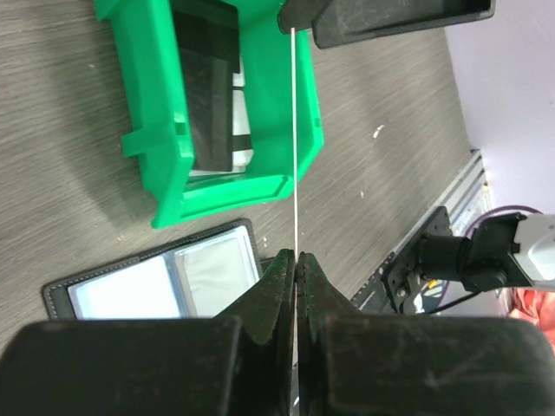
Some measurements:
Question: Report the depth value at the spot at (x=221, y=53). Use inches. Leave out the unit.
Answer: 11.5

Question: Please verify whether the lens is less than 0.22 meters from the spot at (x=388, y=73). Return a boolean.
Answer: False

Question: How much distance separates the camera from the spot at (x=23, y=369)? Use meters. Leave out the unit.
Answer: 0.032

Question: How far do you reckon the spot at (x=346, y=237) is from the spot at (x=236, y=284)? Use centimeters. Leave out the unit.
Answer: 17.3

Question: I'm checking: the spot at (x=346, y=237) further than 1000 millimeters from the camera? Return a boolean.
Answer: False

